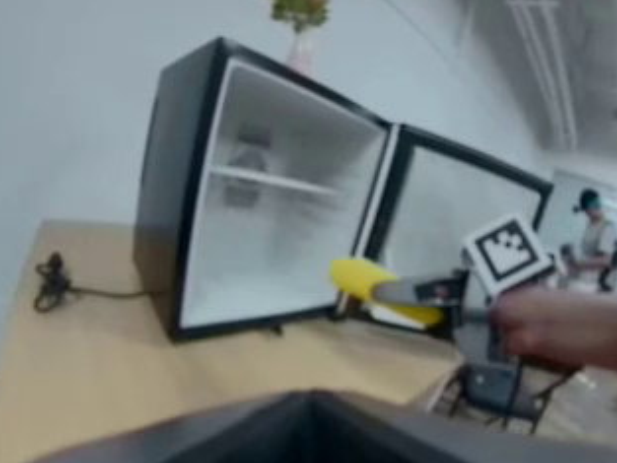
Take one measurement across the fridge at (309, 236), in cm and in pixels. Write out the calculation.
True size ≈ 46.9 cm
Opposite edges: (270, 326), (366, 110)
Apparent size = sqrt((366 - 270)^2 + (326 - 110)^2) = 236 px
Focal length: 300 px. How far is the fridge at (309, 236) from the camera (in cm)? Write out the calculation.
Depth = focal length * true size / apparent size = 300 * 46.9 / 236 = 59.6 cm
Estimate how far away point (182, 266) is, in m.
0.423
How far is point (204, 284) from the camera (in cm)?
60.3
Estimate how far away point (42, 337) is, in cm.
37.4
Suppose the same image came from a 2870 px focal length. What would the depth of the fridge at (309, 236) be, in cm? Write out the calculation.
Depth = focal length * true size / apparent size = 2870 * 46.9 / 236 = 570.4 cm
